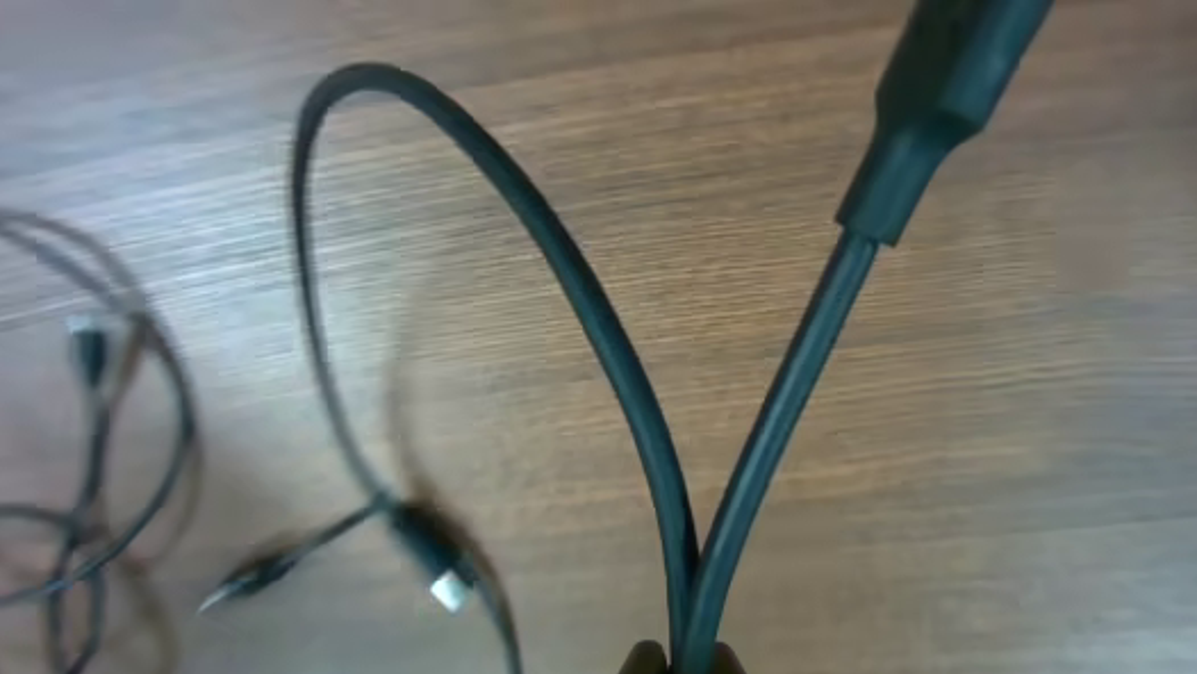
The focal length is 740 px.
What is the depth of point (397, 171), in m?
0.25
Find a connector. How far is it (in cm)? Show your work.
Pixel: (968, 33)
Opposite edges: (883, 78), (979, 130)
Size in pixels = √((979 - 883)² + (130 - 78)²) = 109 px
Real size ≈ 1.0 cm
Distance = focal length · real size / size in pixels = 740 · 1.0 / 109 = 6.8 cm
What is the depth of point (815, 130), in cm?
24.1
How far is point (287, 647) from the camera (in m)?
0.29
